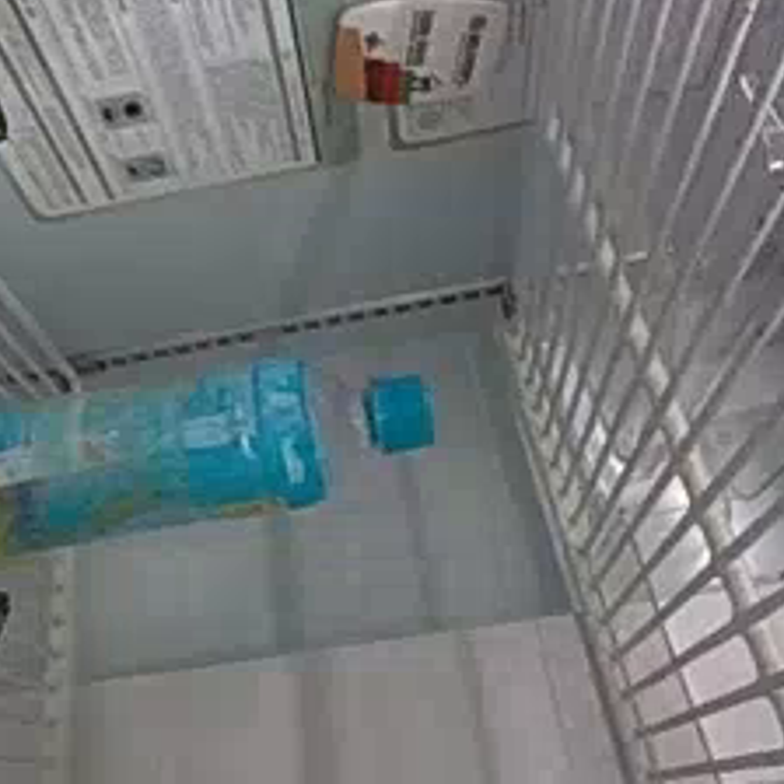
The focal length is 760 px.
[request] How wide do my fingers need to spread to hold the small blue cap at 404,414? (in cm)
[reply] 2.5 cm
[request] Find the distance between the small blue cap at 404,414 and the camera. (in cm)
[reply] 29.0 cm, roughly.
